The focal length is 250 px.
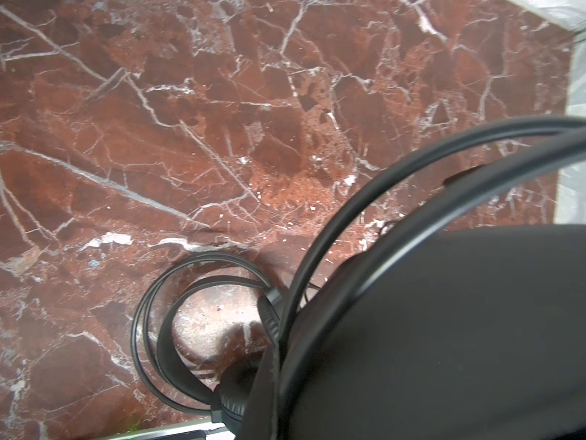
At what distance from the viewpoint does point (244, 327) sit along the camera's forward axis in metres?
0.361

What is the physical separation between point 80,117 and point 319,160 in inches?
12.17

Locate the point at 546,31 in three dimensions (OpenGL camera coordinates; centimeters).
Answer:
(55.2, 38.4, -54.9)

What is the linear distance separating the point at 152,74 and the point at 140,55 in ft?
0.075

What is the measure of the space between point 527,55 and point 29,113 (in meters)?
0.860

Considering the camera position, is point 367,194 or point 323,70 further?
point 323,70

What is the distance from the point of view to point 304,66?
1.207ft

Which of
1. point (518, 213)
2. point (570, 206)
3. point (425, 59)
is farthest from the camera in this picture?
point (570, 206)

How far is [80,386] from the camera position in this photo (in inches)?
11.65

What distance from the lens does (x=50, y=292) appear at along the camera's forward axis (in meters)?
0.280

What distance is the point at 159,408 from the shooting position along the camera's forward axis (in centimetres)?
32.8

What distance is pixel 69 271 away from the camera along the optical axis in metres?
0.285

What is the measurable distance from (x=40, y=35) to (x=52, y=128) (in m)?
0.094

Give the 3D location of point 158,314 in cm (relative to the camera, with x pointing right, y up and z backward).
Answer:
(-17.8, -11.6, -32.1)

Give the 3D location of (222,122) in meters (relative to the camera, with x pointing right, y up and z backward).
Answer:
(-0.097, 0.124, -0.334)

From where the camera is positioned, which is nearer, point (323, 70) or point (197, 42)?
point (197, 42)

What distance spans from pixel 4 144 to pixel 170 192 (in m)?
0.170

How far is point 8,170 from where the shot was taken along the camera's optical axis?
0.858 ft

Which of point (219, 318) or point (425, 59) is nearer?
point (219, 318)

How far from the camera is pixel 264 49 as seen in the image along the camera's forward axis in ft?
1.138

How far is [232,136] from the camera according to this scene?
1.111ft

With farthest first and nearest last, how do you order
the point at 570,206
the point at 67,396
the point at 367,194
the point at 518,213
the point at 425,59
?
the point at 570,206, the point at 518,213, the point at 425,59, the point at 67,396, the point at 367,194

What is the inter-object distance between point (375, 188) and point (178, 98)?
0.323 metres
